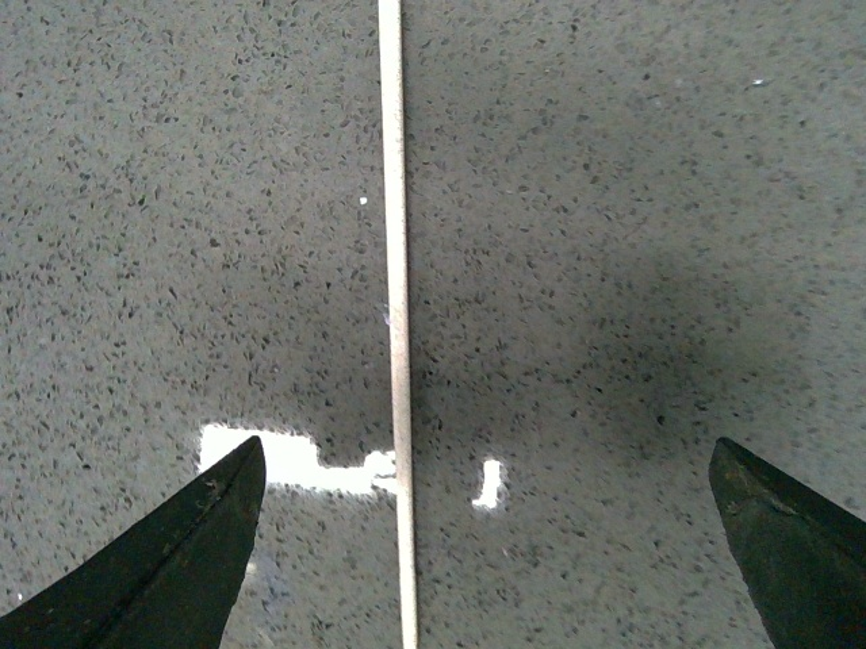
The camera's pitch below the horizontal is 89°.
